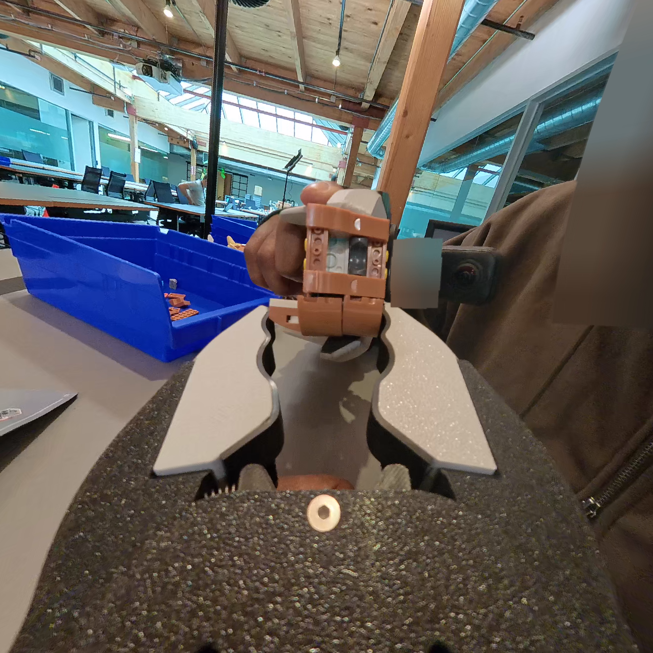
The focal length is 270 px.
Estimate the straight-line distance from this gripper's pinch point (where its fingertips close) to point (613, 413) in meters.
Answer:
0.239

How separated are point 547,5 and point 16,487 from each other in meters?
4.416

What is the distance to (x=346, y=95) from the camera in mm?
4866

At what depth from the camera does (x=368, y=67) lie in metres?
4.379

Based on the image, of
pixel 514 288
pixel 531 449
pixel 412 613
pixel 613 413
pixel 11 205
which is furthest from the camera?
pixel 11 205

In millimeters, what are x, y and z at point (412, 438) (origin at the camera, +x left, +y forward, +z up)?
(-21, 67, -27)

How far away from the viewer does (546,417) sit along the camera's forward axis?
24.6 centimetres

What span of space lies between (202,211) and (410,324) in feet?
14.679

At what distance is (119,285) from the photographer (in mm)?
279

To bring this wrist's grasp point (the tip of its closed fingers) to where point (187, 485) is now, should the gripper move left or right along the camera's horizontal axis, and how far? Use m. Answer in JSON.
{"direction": "left", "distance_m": 0.029}

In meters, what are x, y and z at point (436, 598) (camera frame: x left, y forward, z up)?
(-0.016, 0.040, -0.040)

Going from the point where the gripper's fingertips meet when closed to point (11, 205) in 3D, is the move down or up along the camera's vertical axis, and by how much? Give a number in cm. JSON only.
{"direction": "up", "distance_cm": 68.1}

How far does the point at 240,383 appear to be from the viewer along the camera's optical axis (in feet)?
0.270

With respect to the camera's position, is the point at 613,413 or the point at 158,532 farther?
the point at 613,413

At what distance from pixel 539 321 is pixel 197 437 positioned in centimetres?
32.3

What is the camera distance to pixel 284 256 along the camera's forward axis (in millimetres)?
188

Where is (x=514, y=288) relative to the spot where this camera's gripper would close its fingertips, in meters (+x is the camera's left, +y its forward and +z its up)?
(-0.215, 0.168, 0.033)

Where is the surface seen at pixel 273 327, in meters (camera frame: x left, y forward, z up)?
(0.023, 0.121, -0.001)

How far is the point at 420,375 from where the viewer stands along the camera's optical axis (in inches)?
3.34

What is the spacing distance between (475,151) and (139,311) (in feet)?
16.109

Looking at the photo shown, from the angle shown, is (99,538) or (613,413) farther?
(613,413)

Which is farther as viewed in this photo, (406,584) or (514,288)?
(514,288)

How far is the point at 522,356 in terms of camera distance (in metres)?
0.281

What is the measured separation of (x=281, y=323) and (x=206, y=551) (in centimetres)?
8.2

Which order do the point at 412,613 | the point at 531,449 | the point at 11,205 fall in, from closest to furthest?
the point at 412,613 < the point at 531,449 < the point at 11,205

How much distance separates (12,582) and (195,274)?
43.6 centimetres

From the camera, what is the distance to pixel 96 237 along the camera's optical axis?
16.88 inches
